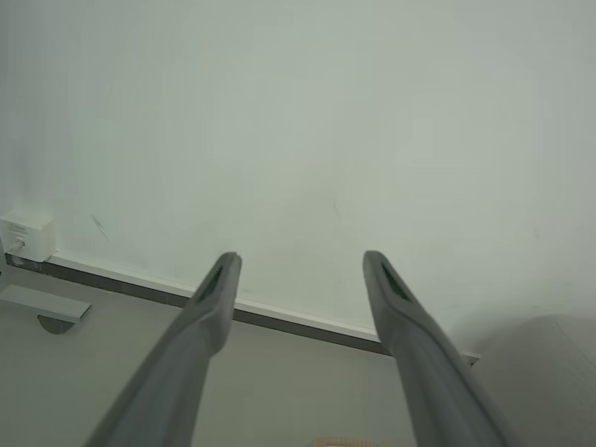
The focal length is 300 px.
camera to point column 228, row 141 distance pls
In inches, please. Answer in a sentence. Measured from the camera, point column 228, row 141 is 22.0 inches away.
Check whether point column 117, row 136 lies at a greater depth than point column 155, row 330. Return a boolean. false
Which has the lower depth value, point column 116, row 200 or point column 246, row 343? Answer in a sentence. In this photo, of point column 116, row 200 and point column 246, row 343, the one closer to the camera is point column 116, row 200.
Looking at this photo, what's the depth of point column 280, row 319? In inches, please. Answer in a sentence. Along the camera's viewing axis, point column 280, row 319 is 29.3 inches out.
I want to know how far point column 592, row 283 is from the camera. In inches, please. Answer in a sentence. Point column 592, row 283 has a depth from the camera of 27.0 inches.
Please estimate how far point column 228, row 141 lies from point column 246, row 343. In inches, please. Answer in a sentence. The straight-line distance between point column 228, row 141 and point column 246, row 343 is 18.2 inches.
